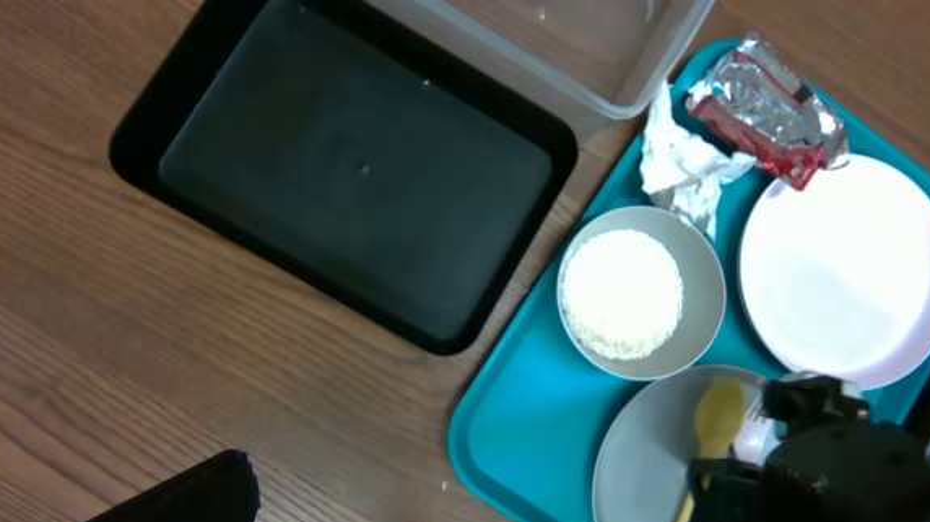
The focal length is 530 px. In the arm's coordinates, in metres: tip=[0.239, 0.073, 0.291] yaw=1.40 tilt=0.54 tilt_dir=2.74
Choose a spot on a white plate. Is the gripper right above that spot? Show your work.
White plate: pixel (847, 251)
Where the gripper would land: (449, 368)
Error right in the picture ≈ 0.322 m
Error up in the picture ≈ 0.095 m
Picture right, in the arm's axes = (cos(yaw), sin(yaw)) = (cos(1.40), sin(1.40)) = (0.170, 0.985)
Picture up, in the arm's axes = (-sin(yaw), cos(yaw)) = (-0.985, 0.170)
Move = error right * picture right + error up * picture up = 0.322 * (0.170, 0.985) + 0.095 * (-0.985, 0.170) = (-0.039, 0.333) m
New position = tip + move = (0.239, 0.073) + (-0.039, 0.333) = (0.200, 0.406) m
Distance to move = sqrt((-0.039)^2 + 0.333^2) = 0.335 m
Lined up (within 0.02 m)? 0.335 >= 0.02, so no
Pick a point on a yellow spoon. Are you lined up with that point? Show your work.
Yellow spoon: pixel (721, 405)
Where the gripper would land: (449, 368)
Error right in the picture ≈ 0.204 m
Error up in the picture ≈ -0.028 m
Picture right, in the arm's axes = (cos(yaw), sin(yaw)) = (cos(1.40), sin(1.40)) = (0.170, 0.985)
Picture up, in the arm's axes = (-sin(yaw), cos(yaw)) = (-0.985, 0.170)
Move = error right * picture right + error up * picture up = 0.204 * (0.170, 0.985) + (-0.028) * (-0.985, 0.170) = (0.062, 0.196) m
New position = tip + move = (0.239, 0.073) + (0.062, 0.196) = (0.301, 0.269) m
Distance to move = sqrt(0.062^2 + 0.196^2) = 0.206 m
Lined up (within 0.02 m)? 0.206 >= 0.02, so no
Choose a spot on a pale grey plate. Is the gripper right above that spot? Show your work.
Pale grey plate: pixel (647, 448)
Where the gripper would land: (449, 368)
Error right in the picture ≈ 0.149 m
Error up in the picture ≈ -0.059 m
Picture right, in the arm's axes = (cos(yaw), sin(yaw)) = (cos(1.40), sin(1.40)) = (0.170, 0.985)
Picture up, in the arm's axes = (-sin(yaw), cos(yaw)) = (-0.985, 0.170)
Move = error right * picture right + error up * picture up = 0.149 * (0.170, 0.985) + (-0.059) * (-0.985, 0.170) = (0.083, 0.137) m
New position = tip + move = (0.239, 0.073) + (0.083, 0.137) = (0.322, 0.210) m
Distance to move = sqrt(0.083^2 + 0.137^2) = 0.160 m
Lined up (within 0.02 m)? 0.160 >= 0.02, so no
